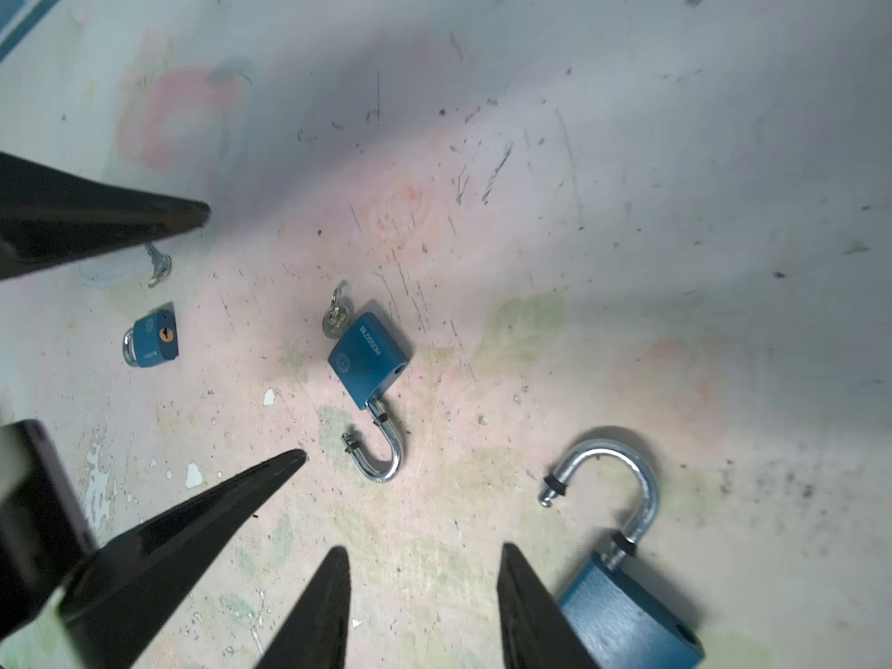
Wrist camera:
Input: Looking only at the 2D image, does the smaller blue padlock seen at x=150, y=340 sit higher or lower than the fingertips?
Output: higher
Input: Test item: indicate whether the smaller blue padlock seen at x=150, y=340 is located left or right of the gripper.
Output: left
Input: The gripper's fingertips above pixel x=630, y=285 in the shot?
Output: no
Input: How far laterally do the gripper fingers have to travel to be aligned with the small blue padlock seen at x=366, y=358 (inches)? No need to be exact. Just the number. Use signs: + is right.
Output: -1
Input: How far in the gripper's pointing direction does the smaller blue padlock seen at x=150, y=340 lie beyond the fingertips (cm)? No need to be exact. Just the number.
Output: 20
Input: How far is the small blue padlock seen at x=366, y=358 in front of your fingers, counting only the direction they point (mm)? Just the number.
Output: 114
